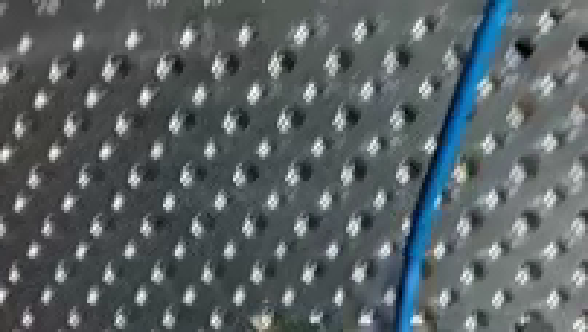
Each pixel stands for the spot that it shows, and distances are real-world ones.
The distance separating the point at 577,149 and the point at 173,141 is roughly 5.6 in.
Measured point to point, the point at 272,304 and the point at 48,80 are 4.5 in apart.
The estimated distance from the point at 516,254 to the point at 275,21 is 4.5 in.
The z-distance from the camera to the point at 368,292 is 12.7 in.
The estimated depth of the point at 577,149 from the camera is 11.2 in.
The distance between the lens and the point at 48,80 is 13.0 in.
Along the camera's viewing axis, the point at 275,21 is 11.8 in out.
In this image, the depth of the point at 272,304 is roughly 13.3 in.
